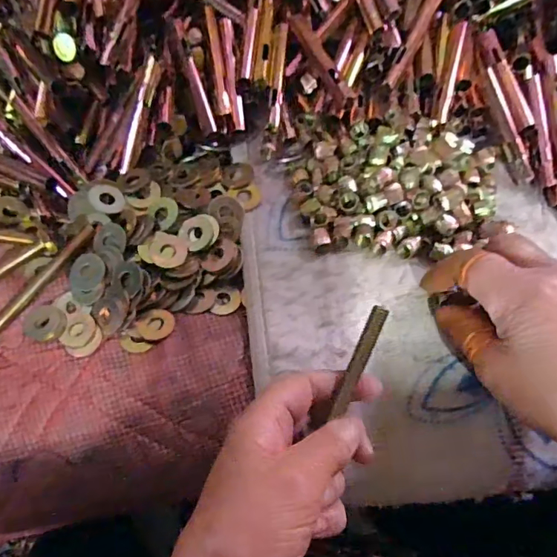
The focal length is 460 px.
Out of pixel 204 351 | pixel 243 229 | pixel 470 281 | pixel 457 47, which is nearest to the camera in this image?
pixel 470 281

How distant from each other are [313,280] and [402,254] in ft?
0.206

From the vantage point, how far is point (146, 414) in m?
0.264

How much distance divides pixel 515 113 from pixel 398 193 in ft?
0.368

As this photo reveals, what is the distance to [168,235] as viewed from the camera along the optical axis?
1.028 ft

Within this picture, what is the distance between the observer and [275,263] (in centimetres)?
31.1

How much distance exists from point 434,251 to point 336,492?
0.572ft

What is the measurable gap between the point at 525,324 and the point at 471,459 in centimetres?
9.8

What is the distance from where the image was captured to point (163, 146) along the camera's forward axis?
35.2 cm

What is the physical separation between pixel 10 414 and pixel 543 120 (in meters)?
0.403

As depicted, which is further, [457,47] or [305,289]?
[457,47]

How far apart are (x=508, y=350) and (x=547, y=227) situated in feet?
0.464

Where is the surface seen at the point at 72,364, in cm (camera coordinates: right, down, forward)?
(-12.9, 5.4, 27.3)

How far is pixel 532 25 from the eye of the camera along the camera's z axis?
42.7 cm

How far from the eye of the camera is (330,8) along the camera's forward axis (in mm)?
398

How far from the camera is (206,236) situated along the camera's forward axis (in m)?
0.316

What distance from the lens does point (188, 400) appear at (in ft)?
0.886

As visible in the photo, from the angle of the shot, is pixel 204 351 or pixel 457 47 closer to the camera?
pixel 204 351

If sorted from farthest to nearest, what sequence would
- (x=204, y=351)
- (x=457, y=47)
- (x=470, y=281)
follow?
(x=457, y=47) > (x=204, y=351) > (x=470, y=281)

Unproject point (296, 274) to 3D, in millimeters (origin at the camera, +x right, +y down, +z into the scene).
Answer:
(10, 0, 308)

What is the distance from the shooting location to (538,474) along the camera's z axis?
0.894 ft

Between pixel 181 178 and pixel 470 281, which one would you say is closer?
pixel 470 281

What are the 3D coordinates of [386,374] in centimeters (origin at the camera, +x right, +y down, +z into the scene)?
(6.4, 6.0, 27.7)
